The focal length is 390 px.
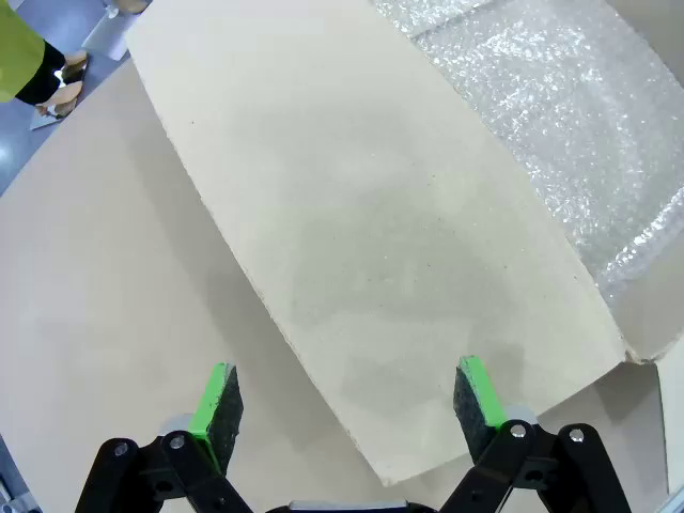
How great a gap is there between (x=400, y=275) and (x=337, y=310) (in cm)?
3.2

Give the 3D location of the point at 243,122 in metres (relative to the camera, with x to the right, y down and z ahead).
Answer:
(-0.048, -0.069, 0.178)

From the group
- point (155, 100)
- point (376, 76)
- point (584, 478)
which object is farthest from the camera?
point (155, 100)

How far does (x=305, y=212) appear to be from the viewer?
17.0 cm

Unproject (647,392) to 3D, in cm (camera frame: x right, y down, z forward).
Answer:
(22.5, 9.6, 21.0)

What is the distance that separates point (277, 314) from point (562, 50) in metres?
0.28

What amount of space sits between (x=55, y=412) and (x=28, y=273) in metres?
0.13

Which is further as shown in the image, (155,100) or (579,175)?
(579,175)

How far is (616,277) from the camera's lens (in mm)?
211

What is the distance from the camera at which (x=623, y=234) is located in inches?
8.48

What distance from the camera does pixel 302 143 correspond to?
168 mm

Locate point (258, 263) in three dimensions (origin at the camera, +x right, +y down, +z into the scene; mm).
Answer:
(-39, 1, 180)

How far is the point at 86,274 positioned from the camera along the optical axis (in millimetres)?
268

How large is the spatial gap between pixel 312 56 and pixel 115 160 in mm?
205

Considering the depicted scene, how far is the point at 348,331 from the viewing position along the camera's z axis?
0.549ft

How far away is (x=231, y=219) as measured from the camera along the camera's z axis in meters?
0.18

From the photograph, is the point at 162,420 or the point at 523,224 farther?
the point at 162,420

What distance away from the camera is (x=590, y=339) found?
0.13 meters

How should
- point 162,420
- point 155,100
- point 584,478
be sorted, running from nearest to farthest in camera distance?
point 584,478 → point 155,100 → point 162,420

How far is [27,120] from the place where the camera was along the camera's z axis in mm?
1371

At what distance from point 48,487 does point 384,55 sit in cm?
45.7

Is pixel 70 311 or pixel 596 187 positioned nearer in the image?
pixel 596 187

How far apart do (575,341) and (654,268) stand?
0.12 metres
